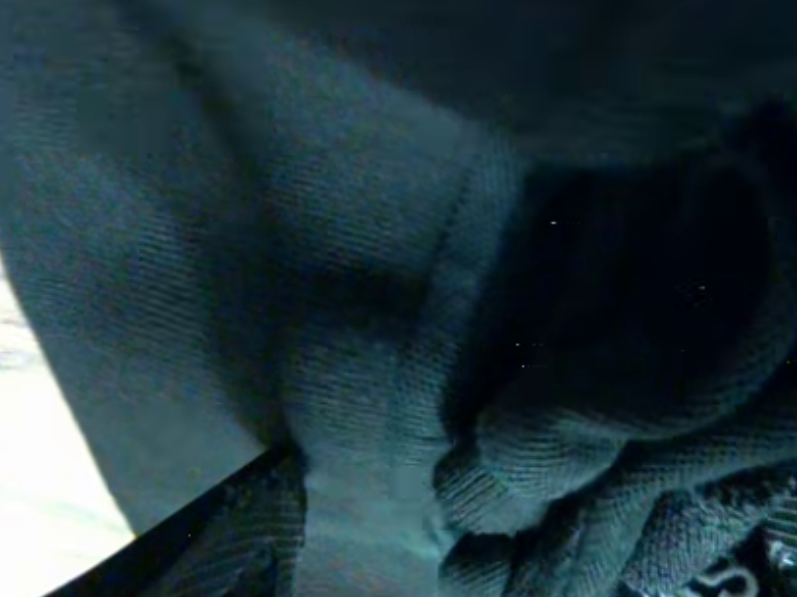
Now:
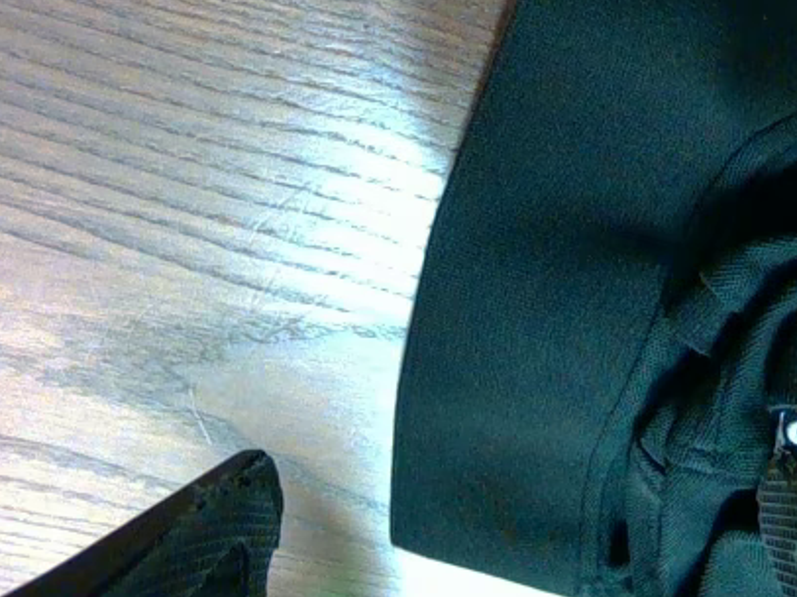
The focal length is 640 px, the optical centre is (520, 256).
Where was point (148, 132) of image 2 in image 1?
out of view
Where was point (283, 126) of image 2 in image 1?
out of view
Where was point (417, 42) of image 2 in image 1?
out of view
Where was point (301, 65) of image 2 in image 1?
out of view
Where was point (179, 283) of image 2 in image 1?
out of view
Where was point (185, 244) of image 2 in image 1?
out of view
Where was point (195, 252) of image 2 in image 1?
out of view
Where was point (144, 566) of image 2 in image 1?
on the gripper
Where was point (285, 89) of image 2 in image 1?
out of view
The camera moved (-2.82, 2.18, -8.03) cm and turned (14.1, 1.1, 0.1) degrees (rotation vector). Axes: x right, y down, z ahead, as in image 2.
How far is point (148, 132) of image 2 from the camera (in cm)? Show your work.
Match in image 1: out of view, so can't triangulate
Depth ≈ 15.5 cm
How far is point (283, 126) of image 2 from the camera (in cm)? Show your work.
Match in image 1: out of view, so can't triangulate
Depth ≈ 15.5 cm
